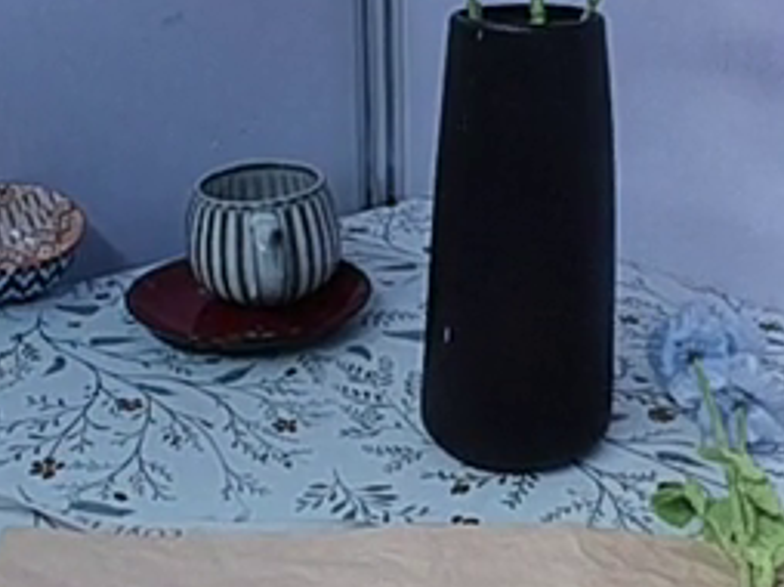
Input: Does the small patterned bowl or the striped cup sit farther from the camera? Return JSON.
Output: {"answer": "small patterned bowl"}
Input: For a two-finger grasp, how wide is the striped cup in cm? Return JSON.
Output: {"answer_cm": 9.3}
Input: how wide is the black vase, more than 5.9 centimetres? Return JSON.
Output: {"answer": true}
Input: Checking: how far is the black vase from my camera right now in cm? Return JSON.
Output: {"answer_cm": 44.7}
